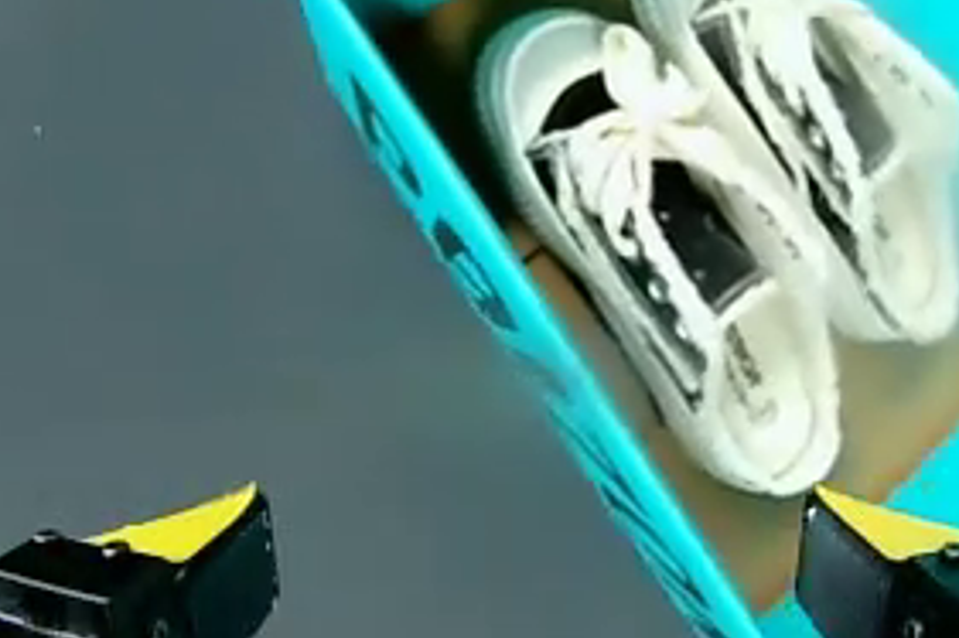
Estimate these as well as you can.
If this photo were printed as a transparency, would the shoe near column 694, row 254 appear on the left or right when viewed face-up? Right
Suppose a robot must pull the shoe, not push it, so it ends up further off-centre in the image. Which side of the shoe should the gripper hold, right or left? Right
